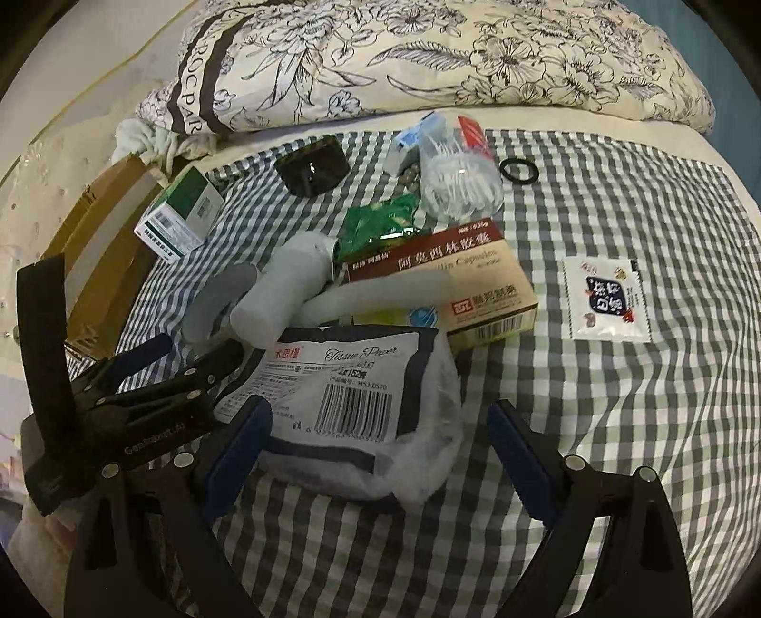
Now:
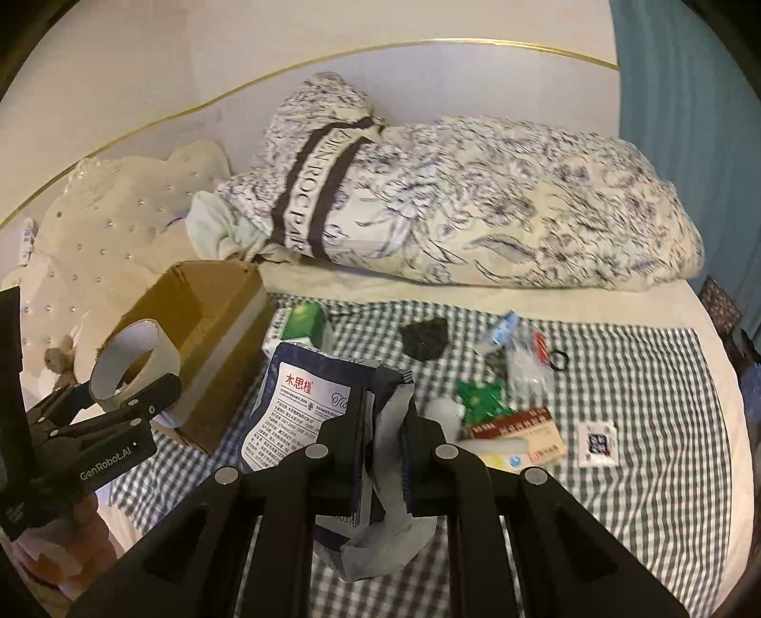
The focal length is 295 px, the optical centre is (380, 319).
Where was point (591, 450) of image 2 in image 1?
[596, 308]
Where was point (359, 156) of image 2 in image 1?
[249, 22]
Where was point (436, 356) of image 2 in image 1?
[331, 187]
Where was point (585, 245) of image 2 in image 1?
[544, 48]
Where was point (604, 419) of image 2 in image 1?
[613, 255]
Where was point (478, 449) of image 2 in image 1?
[348, 298]
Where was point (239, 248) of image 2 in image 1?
[157, 156]
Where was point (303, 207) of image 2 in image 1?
[192, 87]
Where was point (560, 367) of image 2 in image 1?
[523, 179]
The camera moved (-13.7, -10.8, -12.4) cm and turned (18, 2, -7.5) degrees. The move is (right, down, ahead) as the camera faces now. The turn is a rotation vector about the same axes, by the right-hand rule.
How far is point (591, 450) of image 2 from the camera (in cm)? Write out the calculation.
Match in image 1: (596, 308)
Lens distortion: too large to triangulate
Depth by eye ≈ 27.6 cm
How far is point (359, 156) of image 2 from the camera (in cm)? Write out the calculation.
Match in image 1: (249, 22)
Lens distortion: too large to triangulate
Depth by eye ≈ 53.8 cm
